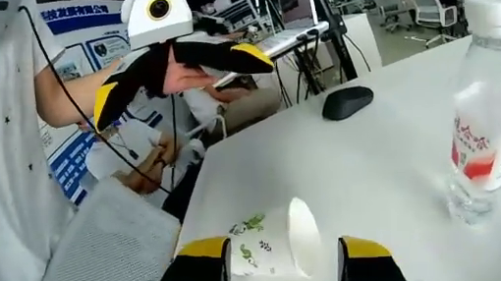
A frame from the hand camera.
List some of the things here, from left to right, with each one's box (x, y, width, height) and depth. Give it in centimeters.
1. white paper cup: [229, 197, 92, 80]; 14.1 cm
2. black computer mouse: [322, 86, 51, 35]; 33.5 cm

